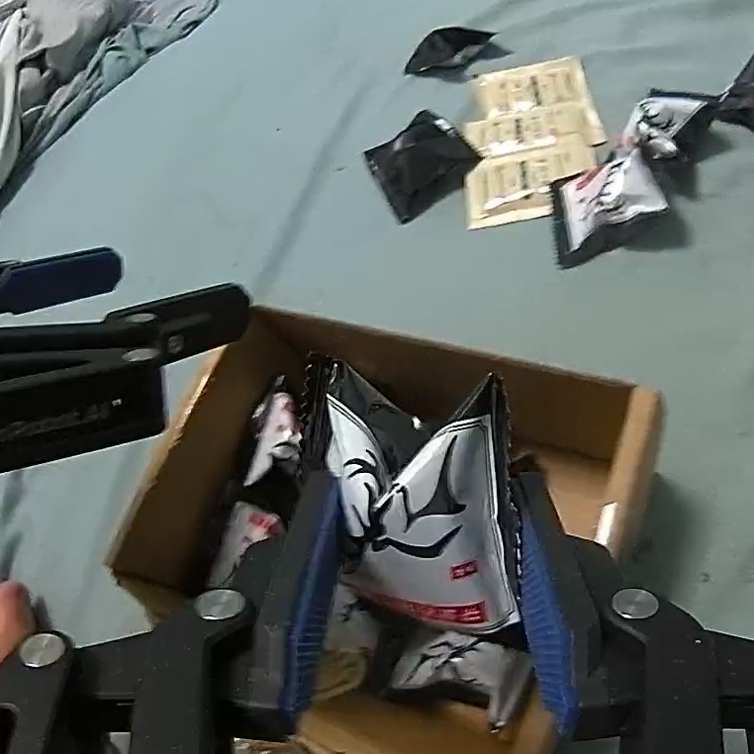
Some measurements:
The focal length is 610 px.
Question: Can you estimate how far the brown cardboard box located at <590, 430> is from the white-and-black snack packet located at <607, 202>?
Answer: 12.6 centimeters

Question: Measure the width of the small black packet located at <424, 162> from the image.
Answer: 5.9 centimeters

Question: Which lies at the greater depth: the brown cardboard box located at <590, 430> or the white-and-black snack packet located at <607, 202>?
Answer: the white-and-black snack packet

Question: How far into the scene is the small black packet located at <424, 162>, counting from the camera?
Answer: 35.5 centimeters

